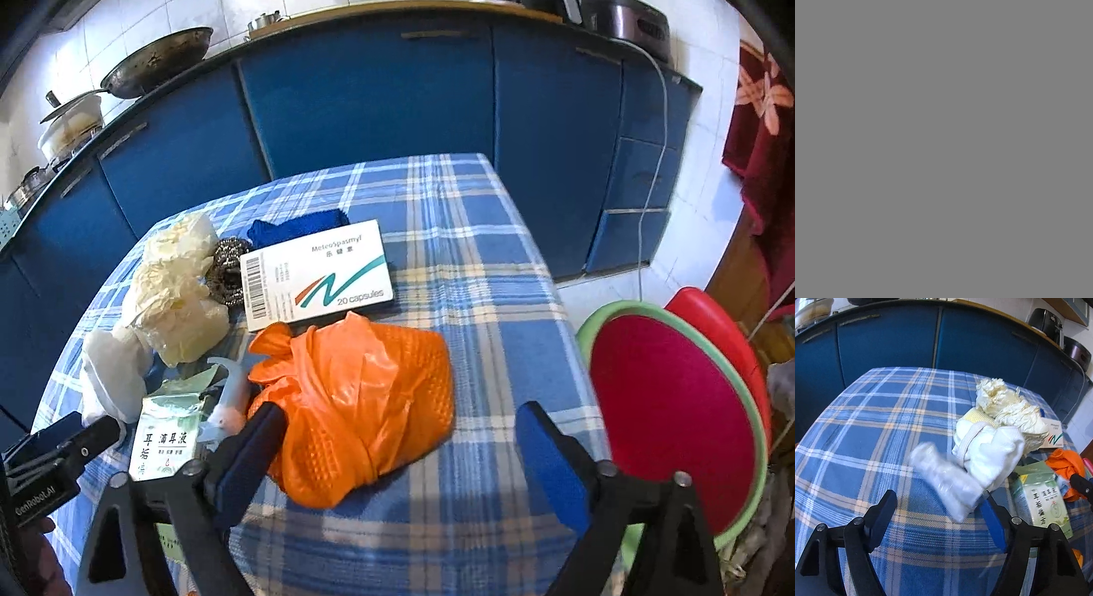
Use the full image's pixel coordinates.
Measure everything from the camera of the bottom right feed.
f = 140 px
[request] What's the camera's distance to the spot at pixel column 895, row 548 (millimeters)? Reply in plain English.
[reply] Looking through the camera, the spot at pixel column 895, row 548 is about 91 mm away.
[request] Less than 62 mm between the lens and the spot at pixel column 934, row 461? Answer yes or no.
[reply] No
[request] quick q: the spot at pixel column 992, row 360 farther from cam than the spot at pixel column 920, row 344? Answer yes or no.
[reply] Yes
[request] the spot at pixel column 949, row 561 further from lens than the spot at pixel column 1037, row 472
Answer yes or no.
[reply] No
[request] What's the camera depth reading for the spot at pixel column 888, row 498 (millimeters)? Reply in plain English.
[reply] The image puts the spot at pixel column 888, row 498 at a depth of 94 mm.
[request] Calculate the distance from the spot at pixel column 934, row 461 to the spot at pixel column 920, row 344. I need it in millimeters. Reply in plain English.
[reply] Going straight from the spot at pixel column 934, row 461 to the spot at pixel column 920, row 344 covers 497 mm.
